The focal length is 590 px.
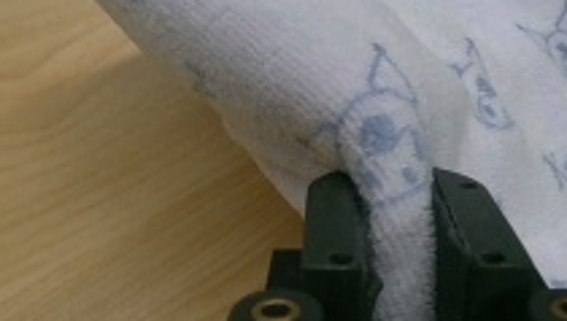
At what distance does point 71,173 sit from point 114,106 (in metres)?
0.030

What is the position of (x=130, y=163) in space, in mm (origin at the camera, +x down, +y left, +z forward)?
(1, 47, 189)

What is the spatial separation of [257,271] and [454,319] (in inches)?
3.78

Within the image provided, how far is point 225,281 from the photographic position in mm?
167

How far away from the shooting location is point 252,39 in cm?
9.5

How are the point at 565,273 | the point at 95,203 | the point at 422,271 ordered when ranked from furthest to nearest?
the point at 95,203 → the point at 565,273 → the point at 422,271

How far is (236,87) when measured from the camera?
0.324 feet

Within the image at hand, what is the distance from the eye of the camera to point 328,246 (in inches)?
3.16

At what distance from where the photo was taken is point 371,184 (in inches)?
3.65

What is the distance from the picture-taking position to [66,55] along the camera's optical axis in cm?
21.5

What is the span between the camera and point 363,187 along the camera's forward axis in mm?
94

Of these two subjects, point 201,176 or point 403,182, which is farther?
point 201,176

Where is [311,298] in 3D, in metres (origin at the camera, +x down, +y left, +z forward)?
(0.017, -0.004, 0.072)

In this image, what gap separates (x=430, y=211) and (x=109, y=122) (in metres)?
0.134

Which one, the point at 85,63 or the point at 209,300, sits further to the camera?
the point at 85,63

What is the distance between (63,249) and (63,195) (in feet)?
0.060

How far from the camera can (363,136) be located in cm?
9.2

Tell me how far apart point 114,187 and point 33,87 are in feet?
0.164

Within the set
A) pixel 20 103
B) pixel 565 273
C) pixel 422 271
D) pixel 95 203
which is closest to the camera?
pixel 422 271

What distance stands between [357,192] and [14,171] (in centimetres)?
12.7

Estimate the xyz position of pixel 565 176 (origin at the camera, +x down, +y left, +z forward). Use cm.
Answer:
(0.5, -8.5, 16.9)

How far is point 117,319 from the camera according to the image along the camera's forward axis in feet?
0.516

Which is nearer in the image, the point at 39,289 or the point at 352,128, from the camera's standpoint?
the point at 352,128
